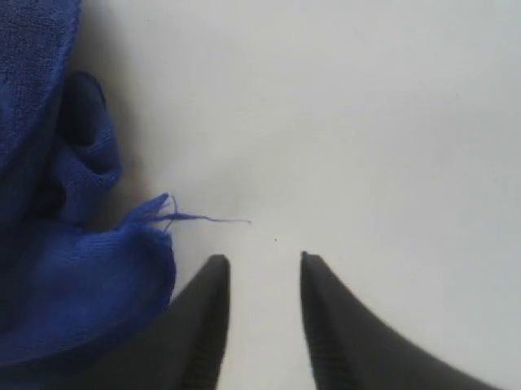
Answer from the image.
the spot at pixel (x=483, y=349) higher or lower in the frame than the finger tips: lower
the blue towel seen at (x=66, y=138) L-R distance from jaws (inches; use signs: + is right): -3.1
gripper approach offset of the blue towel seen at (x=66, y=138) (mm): 57
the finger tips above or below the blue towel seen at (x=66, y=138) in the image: below
